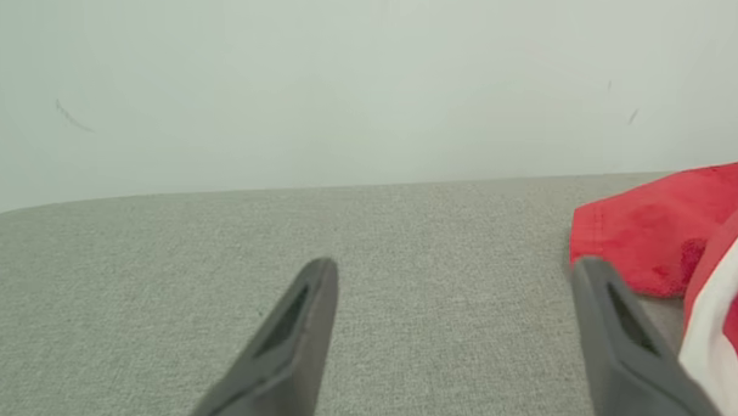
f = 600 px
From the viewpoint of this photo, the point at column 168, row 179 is 611 millimeters away.
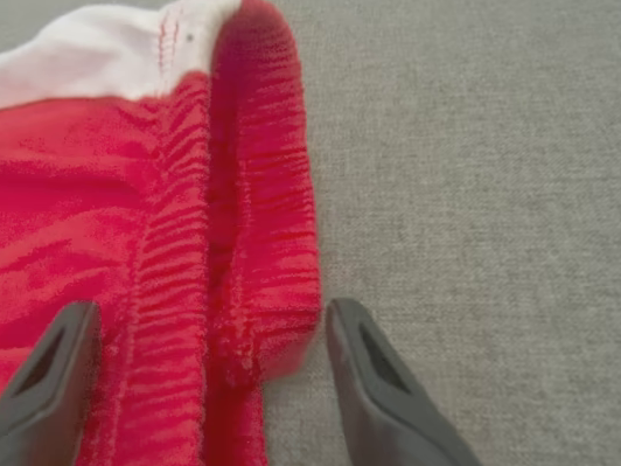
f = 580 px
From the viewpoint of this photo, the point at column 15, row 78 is 136 millimeters away.
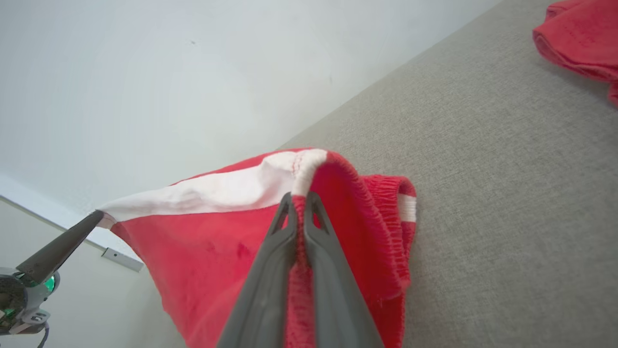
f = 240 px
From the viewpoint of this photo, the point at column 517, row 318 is 101 millimeters away.
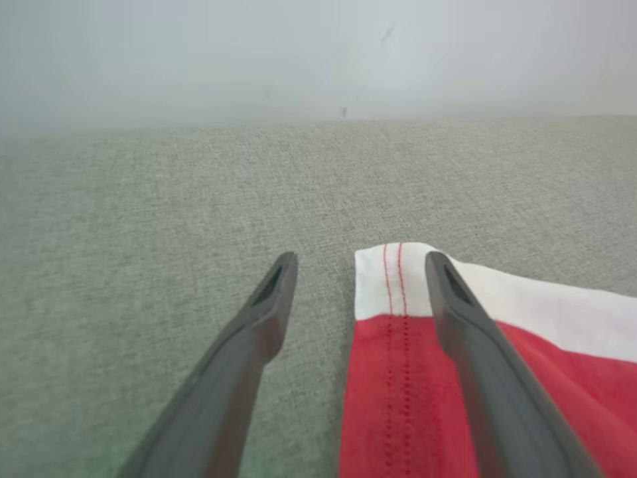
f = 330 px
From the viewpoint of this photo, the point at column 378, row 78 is 319 millimeters away.
